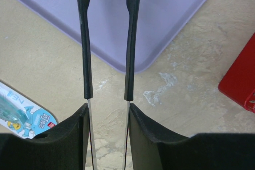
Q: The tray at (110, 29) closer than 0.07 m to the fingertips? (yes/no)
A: no
